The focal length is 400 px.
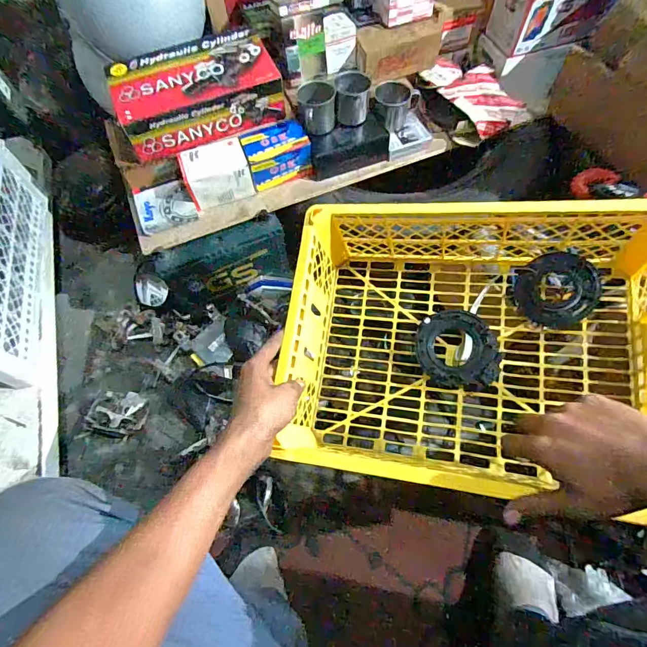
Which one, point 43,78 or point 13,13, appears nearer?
point 13,13

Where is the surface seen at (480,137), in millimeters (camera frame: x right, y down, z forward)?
(291, -345, 736)

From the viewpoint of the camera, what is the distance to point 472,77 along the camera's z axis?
2.446ft

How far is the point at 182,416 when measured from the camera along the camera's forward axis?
769 millimetres

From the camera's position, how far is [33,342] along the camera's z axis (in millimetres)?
685

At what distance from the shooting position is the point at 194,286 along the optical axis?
76.4cm

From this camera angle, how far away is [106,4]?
0.643m

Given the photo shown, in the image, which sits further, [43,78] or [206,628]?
[43,78]

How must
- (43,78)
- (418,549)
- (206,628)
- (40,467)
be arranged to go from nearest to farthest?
(206,628) → (40,467) → (418,549) → (43,78)

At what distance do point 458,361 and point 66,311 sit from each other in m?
0.837

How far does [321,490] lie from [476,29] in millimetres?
897

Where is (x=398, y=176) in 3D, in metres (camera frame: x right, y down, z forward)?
(0.143, -0.281, 0.757)

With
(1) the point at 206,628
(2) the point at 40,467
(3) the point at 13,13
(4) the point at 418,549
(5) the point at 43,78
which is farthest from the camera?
(5) the point at 43,78

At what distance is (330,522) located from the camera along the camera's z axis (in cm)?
67.8

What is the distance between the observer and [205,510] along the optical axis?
34.6cm

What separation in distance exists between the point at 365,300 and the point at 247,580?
1.546ft

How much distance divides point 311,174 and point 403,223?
0.279 meters

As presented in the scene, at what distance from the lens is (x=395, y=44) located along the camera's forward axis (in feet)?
2.358

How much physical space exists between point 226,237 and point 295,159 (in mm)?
186

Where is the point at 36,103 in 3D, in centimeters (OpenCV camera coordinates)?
(-61.7, -47.3, 85.2)

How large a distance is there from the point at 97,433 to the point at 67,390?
0.496 feet

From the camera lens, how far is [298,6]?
24.95 inches

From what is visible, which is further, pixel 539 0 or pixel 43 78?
pixel 43 78
